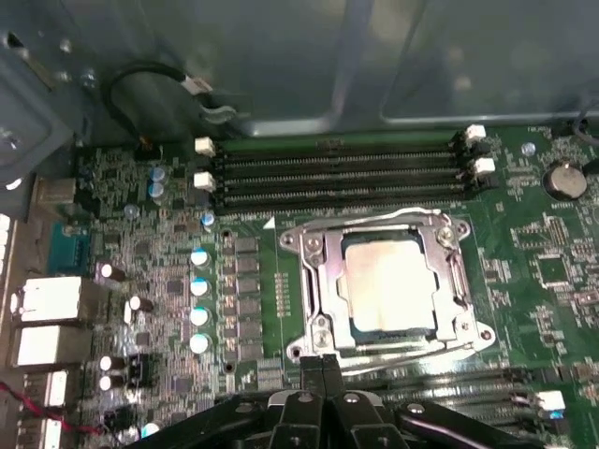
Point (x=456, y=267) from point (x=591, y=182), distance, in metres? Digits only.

0.11

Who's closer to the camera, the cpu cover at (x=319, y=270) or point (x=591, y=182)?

cpu cover at (x=319, y=270)

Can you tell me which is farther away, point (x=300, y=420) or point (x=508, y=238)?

point (x=508, y=238)

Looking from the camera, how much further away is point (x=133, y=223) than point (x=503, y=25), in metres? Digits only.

0.04

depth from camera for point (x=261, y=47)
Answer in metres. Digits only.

0.16

